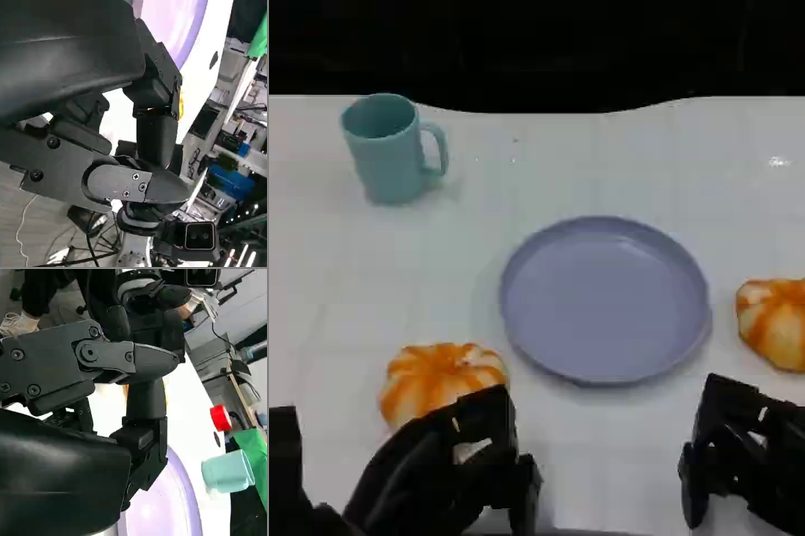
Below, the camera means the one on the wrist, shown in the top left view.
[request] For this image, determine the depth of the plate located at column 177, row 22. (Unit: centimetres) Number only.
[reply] 33.6
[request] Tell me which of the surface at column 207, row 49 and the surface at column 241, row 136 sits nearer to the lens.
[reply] surface at column 207, row 49
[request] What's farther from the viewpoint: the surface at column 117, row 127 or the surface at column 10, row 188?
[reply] surface at column 10, row 188
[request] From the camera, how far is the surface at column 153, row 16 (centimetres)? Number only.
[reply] 28.0
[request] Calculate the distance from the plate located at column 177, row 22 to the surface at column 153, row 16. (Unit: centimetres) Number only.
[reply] 7.5
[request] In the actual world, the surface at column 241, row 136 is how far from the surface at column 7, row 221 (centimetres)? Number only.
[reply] 438.5
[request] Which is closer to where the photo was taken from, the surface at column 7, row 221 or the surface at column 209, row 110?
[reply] surface at column 7, row 221
